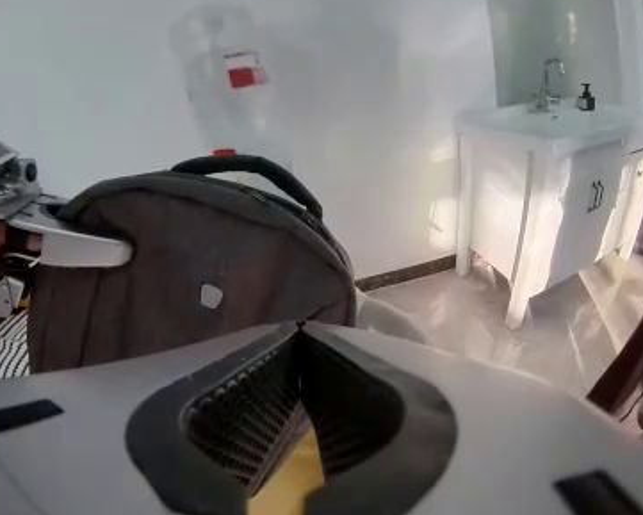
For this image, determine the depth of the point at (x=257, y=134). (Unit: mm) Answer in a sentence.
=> In camera coordinates, the point at (x=257, y=134) has a depth of 733 mm.
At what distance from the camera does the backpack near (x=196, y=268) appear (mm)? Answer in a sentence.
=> The estimated depth of the backpack near (x=196, y=268) from the camera is 190 mm.
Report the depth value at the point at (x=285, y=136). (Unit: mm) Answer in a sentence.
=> In this image, the depth of the point at (x=285, y=136) is roughly 955 mm.
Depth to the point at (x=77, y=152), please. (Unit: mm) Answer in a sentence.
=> From the lens, the point at (x=77, y=152) is about 868 mm away.
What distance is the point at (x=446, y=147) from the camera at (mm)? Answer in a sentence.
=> Judging by eye, the point at (x=446, y=147) is 1055 mm from the camera.
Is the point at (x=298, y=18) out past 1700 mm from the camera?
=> no
